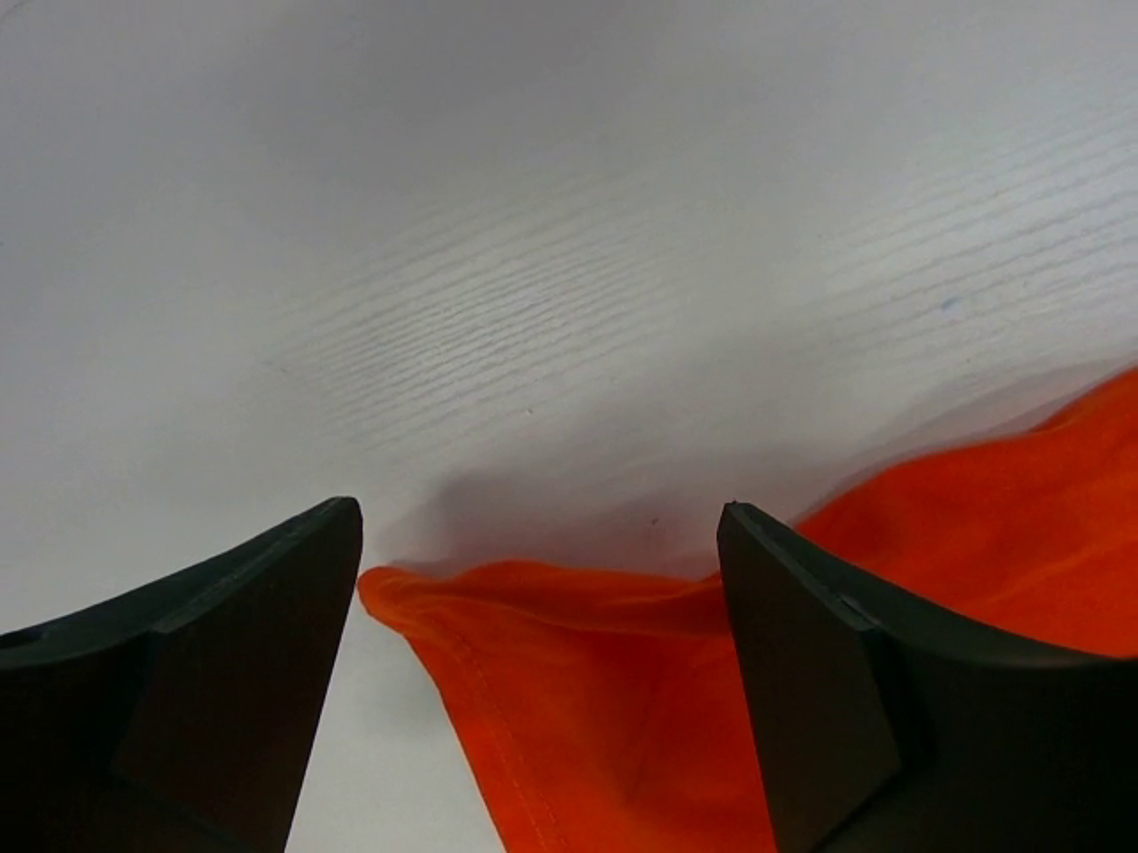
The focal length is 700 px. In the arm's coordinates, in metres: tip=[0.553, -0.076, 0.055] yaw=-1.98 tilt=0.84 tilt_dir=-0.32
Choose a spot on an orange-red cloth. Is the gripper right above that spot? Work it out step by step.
Orange-red cloth: at (591, 688)
Where the gripper would land: (551, 499)
Error right in the picture ≈ 0.010 m
Error up in the picture ≈ -0.049 m
Picture right, in the arm's axes = (cos(yaw), sin(yaw)) = (cos(-1.98), sin(-1.98)) = (-0.398, -0.917)
Picture up, in the arm's axes = (-sin(yaw), cos(yaw)) = (0.917, -0.398)
Move = error right × picture right + error up × picture up = 0.010 × (-0.398, -0.917) + (-0.049) × (0.917, -0.398) = (-0.049, 0.010) m
Goal = tip + move = (0.553, -0.076) + (-0.049, 0.010) = (0.504, -0.066) m
Length of the move = √((-0.049)² + 0.010²) = 0.050 m
Lined up (within 0.02 m)? 0.050 ≥ 0.02, so no
